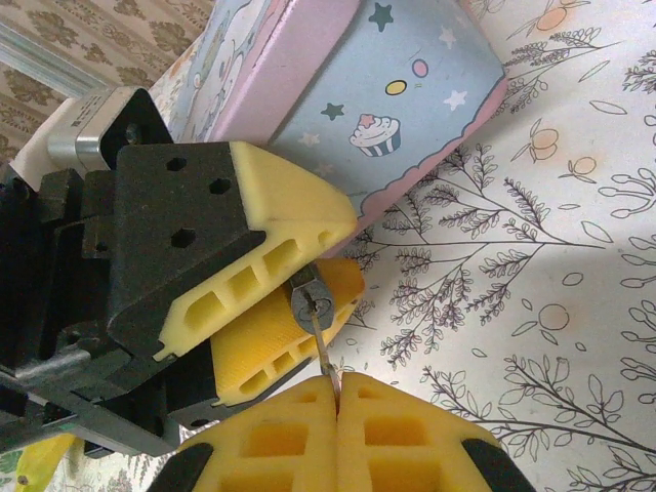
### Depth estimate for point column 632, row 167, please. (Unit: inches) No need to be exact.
5 in.

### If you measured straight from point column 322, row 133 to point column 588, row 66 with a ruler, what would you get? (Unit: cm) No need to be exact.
11 cm.

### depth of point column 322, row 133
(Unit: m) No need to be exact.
0.13 m.

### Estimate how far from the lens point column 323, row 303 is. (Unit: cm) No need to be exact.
12 cm.

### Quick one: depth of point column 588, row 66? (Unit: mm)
152 mm.

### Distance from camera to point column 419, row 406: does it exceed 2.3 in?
Yes.

